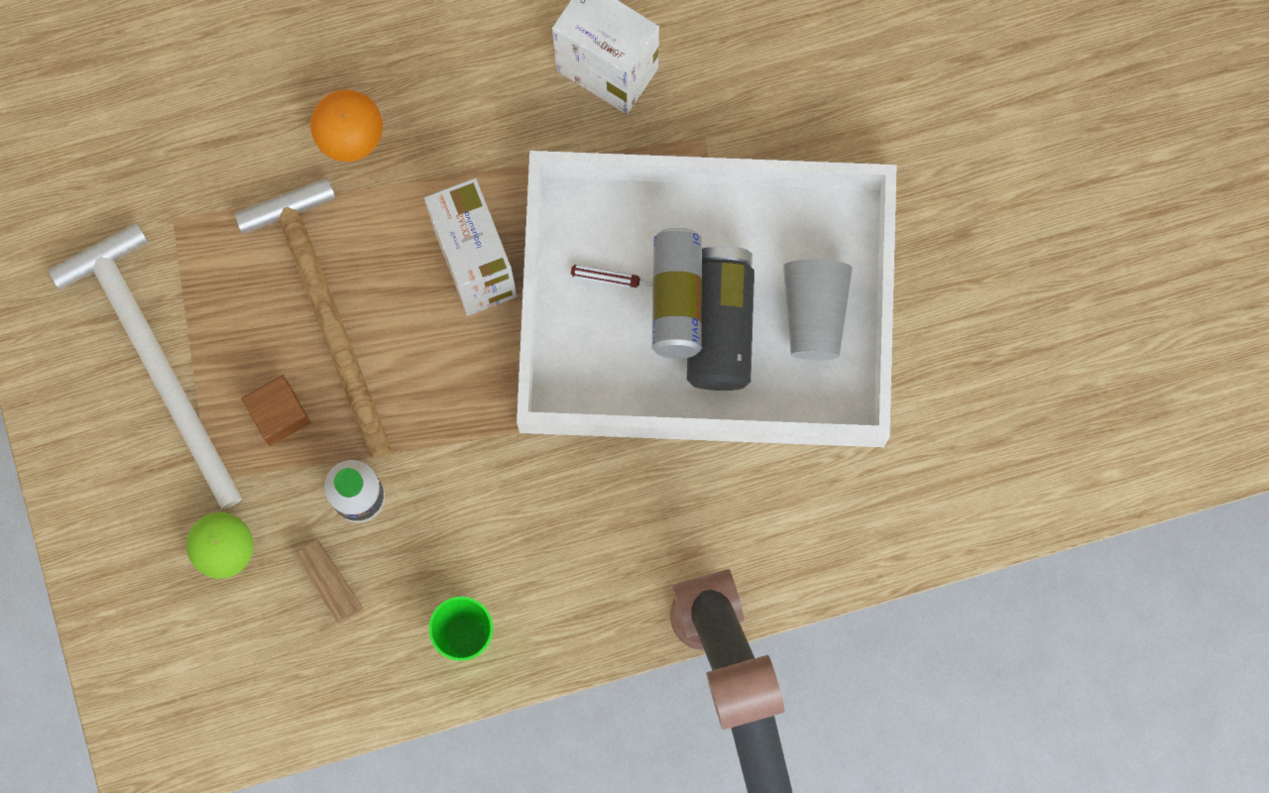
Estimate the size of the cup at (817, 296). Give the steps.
Actual span ≈ 10.7 cm
Edge pixels: (817, 260), (817, 359)
Span in the image = 359 - 260 = 99 px
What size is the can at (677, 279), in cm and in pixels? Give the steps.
Actual span ≈ 14.1 cm
Edge pixels: (676, 358), (678, 228)
Span in the image = √((678 - 676)² + (358 - 228)²) = 130 px
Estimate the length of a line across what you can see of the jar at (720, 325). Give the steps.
Actual span ≈ 15.7 cm
Edge pixels: (718, 390), (723, 246)
Span in the image = √((723 - 718)² + (390 - 246)²) = 144 px
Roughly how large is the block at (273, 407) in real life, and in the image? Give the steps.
Actual span ≈ 5.9 cm
Edge pixels: (262, 387), (289, 434)
Span in the image = √((289 - 262)² + (434 - 387)²) = 54 px
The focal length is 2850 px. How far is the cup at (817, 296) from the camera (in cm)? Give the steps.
Depth = focal length × actual span / span in the image = 2850 × 10.7 / 99 = 308.0 cm
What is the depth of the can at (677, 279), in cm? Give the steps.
Depth = focal length × actual span / span in the image = 2850 × 14.1 / 130 = 309.1 cm
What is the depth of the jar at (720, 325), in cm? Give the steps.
Depth = focal length × actual span / span in the image = 2850 × 15.7 / 144 = 310.7 cm
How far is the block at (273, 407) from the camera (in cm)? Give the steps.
Depth = focal length × actual span / span in the image = 2850 × 5.9 / 54 = 311.4 cm
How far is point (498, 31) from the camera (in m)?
3.21
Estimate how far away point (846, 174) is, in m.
3.11
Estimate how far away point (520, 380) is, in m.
3.06
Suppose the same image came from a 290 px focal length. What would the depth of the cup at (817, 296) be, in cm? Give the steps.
Depth = focal length × actual span / span in the image = 290 × 10.7 / 99 = 31.3 cm
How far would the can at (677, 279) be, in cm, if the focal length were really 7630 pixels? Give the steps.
Depth = focal length × actual span / span in the image = 7630 × 14.1 / 130 = 827.6 cm
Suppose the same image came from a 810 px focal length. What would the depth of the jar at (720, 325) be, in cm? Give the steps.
Depth = focal length × actual span / span in the image = 810 × 15.7 / 144 = 88.3 cm
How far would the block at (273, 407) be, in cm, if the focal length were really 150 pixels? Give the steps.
Depth = focal length × actual span / span in the image = 150 × 5.9 / 54 = 16.4 cm
